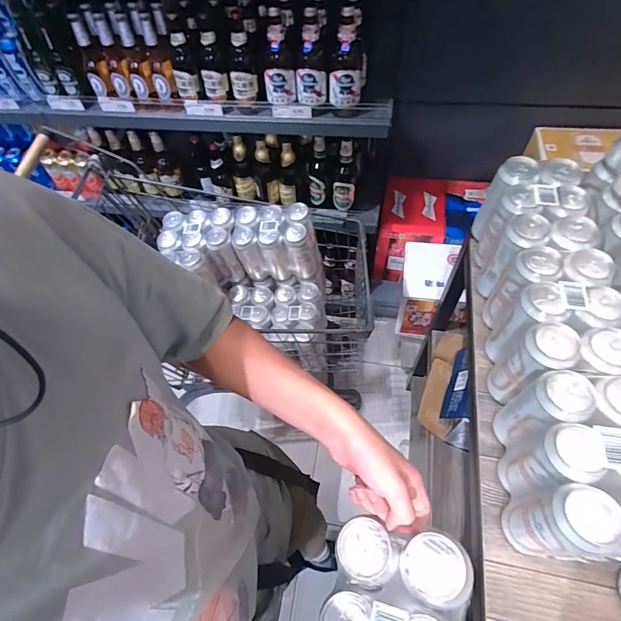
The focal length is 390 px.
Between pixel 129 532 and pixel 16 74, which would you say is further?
pixel 16 74

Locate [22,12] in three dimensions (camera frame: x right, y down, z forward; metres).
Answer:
(-0.747, -0.770, 1.001)

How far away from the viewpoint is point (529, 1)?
1.082 metres

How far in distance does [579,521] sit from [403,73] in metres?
1.372

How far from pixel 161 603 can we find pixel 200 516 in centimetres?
7.4

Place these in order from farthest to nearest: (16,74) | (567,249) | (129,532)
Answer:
1. (16,74)
2. (567,249)
3. (129,532)

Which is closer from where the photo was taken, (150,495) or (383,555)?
(150,495)

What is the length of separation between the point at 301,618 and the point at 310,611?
33 mm

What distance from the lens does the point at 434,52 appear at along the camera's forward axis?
49.87 inches

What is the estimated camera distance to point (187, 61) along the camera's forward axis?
3.223 feet

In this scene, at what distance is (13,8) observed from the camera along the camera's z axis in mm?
1000

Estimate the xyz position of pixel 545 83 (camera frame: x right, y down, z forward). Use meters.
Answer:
(0.750, -0.726, 1.301)

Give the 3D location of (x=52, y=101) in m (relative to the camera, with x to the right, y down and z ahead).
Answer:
(-0.739, -0.597, 1.106)

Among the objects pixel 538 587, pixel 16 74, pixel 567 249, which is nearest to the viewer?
pixel 538 587

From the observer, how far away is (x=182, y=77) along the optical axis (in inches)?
39.66

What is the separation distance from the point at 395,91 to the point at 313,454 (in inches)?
52.17

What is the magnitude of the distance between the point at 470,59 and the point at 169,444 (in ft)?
4.859

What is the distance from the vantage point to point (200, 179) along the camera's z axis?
4.318ft

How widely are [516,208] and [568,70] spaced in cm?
96.5

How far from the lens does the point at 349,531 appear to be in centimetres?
40.5

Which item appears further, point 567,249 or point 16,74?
point 16,74

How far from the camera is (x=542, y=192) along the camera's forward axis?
2.136 feet

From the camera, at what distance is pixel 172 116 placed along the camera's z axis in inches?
42.25
